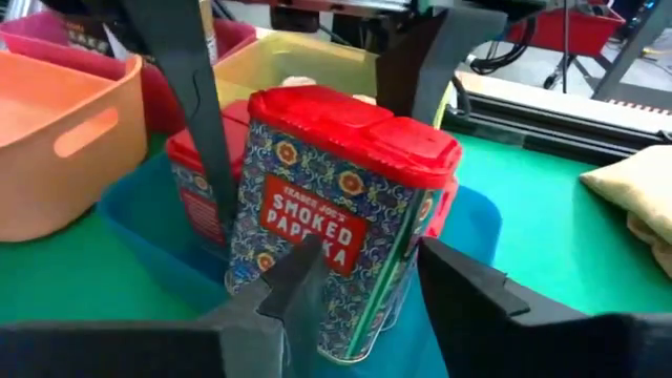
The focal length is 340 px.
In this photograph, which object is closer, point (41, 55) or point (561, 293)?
point (561, 293)

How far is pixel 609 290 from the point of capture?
0.244m

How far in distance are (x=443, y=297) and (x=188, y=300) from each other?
15.9cm

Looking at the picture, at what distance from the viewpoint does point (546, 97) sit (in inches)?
17.49

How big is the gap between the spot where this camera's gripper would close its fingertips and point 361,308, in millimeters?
23

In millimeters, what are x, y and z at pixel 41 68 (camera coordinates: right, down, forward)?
(-241, -98, 270)

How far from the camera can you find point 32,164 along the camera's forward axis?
17.9cm

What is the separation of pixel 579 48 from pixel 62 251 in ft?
8.259

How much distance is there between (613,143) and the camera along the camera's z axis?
0.369 meters

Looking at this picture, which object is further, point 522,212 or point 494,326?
point 522,212

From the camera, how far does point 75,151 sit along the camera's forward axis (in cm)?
20.1

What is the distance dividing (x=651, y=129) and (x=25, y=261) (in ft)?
1.976

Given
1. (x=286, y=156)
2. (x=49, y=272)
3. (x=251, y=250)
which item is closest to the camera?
(x=286, y=156)

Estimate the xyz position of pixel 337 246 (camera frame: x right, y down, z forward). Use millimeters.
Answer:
(-1, 18, 110)

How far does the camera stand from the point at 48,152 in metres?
0.185

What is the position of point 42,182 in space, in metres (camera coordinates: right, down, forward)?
(-0.169, -0.005, 0.190)

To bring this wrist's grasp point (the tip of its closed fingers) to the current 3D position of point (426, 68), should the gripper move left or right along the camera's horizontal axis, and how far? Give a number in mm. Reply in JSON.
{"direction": "right", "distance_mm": 22}

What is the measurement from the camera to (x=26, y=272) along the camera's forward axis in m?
0.201

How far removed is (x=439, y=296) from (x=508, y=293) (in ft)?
0.072

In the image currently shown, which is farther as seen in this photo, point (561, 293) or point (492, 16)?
point (561, 293)

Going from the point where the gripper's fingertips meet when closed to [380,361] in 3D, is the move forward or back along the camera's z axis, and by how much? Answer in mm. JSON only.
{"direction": "forward", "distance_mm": 79}

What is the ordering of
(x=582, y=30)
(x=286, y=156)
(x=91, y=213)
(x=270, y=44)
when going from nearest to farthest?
(x=286, y=156) < (x=91, y=213) < (x=270, y=44) < (x=582, y=30)

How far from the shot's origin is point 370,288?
0.111m

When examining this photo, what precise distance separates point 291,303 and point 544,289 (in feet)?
0.783

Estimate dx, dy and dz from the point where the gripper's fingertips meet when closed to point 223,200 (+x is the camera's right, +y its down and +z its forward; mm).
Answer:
(-54, -15, 16)

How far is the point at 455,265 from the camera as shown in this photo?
3.21 inches

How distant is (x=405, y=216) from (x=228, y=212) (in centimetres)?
7.0
